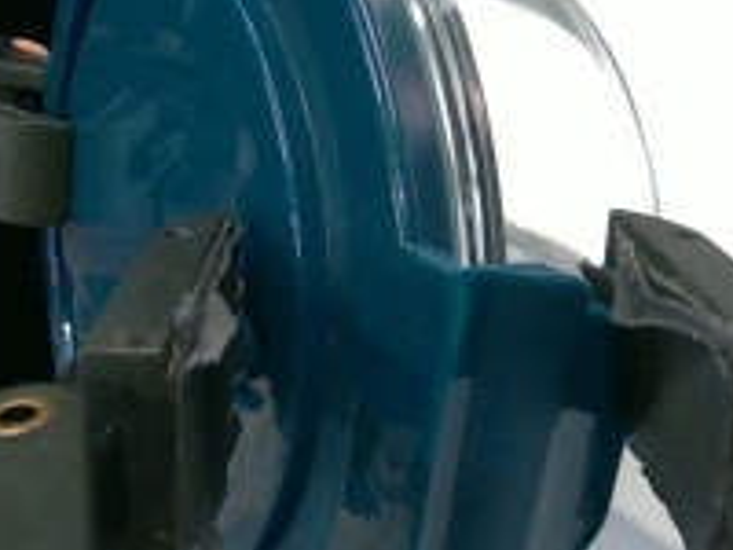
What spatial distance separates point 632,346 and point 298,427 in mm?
37

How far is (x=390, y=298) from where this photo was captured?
0.257 feet

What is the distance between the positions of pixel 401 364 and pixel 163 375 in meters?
0.023

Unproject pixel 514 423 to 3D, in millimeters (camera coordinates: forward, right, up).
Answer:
(77, 14, -14)

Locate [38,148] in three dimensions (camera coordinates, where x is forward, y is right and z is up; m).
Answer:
(0.173, -0.072, 0.028)

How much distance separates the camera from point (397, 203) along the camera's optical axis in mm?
78

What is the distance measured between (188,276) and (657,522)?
34.7cm

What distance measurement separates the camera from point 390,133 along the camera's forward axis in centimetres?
7.9

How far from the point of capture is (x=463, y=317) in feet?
0.231

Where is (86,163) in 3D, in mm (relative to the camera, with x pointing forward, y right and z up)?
(182, -65, 26)

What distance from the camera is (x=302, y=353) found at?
0.290 ft

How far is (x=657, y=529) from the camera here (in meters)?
0.369

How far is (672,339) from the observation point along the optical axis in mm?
79

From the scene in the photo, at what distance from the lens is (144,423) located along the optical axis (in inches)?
2.59

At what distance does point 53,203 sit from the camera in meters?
0.184

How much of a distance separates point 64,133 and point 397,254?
12.9 cm
